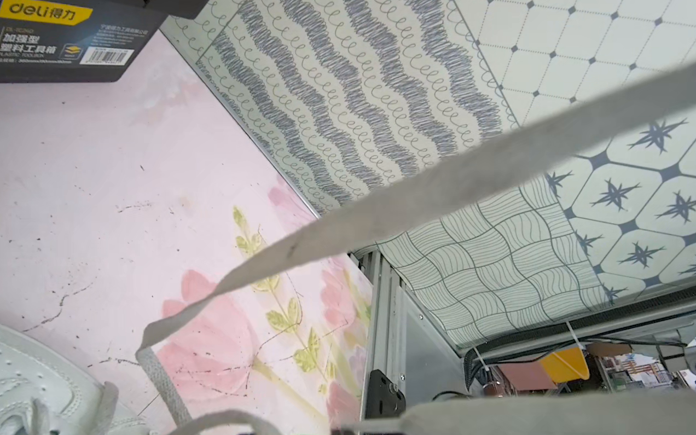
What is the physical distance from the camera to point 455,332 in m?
0.742

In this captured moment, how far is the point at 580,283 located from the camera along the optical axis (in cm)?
64.0

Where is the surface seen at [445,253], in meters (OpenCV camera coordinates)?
(0.155, 0.058, 0.637)

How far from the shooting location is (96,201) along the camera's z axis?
0.860ft

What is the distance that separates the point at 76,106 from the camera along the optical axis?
0.282 meters

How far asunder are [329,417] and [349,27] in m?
0.420

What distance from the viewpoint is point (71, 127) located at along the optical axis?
27.0 centimetres

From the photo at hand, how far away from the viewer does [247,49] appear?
1.615ft

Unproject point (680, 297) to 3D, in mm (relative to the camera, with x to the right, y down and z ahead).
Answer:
(483, 115, 616)

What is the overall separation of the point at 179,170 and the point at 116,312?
15.1cm

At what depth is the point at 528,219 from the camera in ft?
1.913

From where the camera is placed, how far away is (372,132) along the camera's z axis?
0.534m

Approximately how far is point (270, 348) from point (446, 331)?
485 millimetres

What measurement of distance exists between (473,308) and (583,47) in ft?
1.347

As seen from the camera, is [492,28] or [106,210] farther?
[492,28]

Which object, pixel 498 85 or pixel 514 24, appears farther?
pixel 498 85

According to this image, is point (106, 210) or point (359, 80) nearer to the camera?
point (106, 210)

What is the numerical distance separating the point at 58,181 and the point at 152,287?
9.9 centimetres

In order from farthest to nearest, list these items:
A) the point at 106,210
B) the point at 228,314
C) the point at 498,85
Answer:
the point at 498,85 > the point at 228,314 > the point at 106,210

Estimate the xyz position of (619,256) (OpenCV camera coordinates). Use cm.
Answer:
(39.1, 5.7, 60.3)

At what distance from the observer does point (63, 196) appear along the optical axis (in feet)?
0.796

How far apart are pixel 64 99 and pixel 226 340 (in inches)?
9.07

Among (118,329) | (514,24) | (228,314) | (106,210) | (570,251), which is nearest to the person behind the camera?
(118,329)
